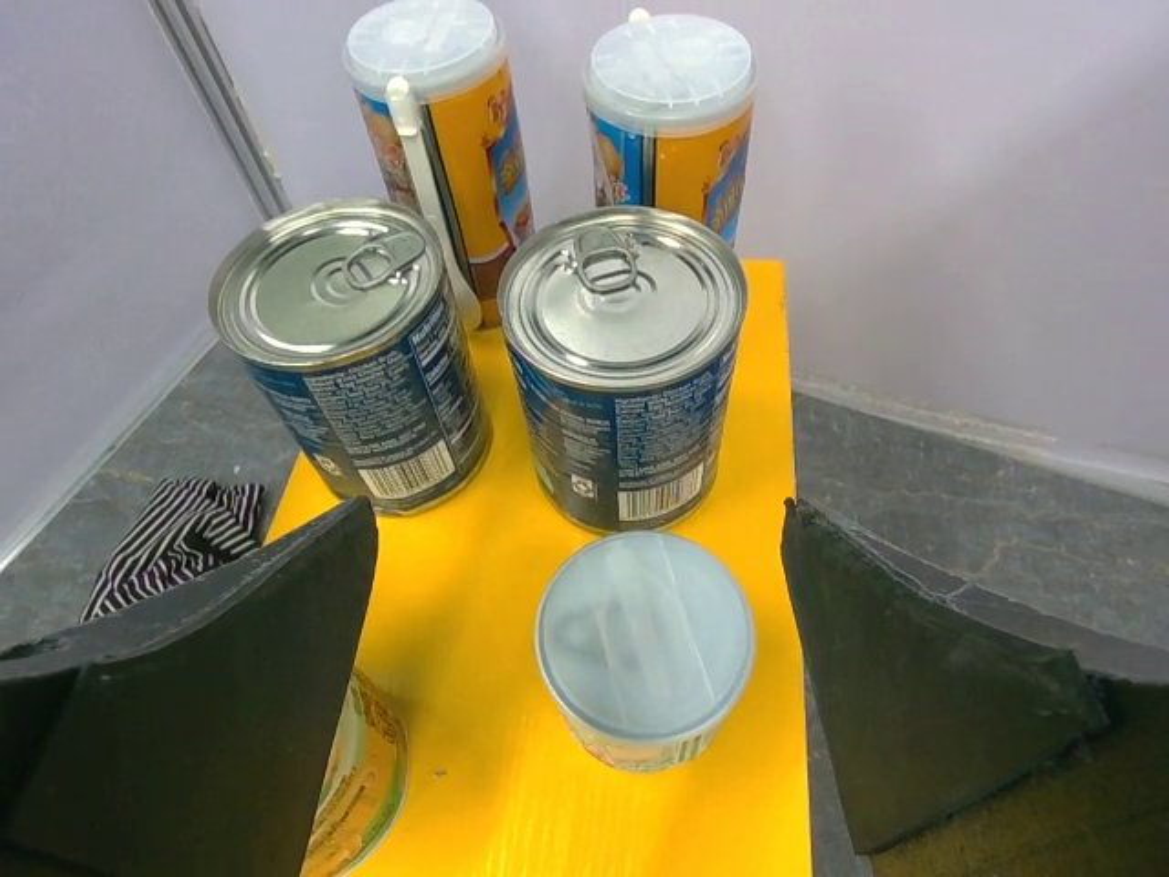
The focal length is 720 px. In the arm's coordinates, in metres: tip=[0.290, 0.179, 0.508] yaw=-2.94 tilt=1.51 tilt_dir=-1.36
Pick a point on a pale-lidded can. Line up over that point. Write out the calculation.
Pale-lidded can: pixel (331, 300)
Where the gripper would land: (596, 657)
Gap right in the image ≈ -0.092 m
Gap up in the image ≈ 0.118 m
Image right, in the arm's axes = (cos(yaw), sin(yaw)) = (cos(-2.94), sin(-2.94)) = (-0.980, -0.200)
Image up, in the arm's axes = (-sin(yaw), cos(yaw)) = (0.200, -0.980)
Move = gap right × image right + gap up × image up = -0.092 × (-0.980, -0.200) + 0.118 × (0.200, -0.980) = (0.114, -0.097) m
Target = tip + move = (0.290, 0.179) + (0.114, -0.097) = (0.404, 0.082) m
Length of the move = √(0.114² + (-0.097)²) = 0.150 m
Lined up already (within 0.02 m)? 0.150 ≥ 0.02, so no
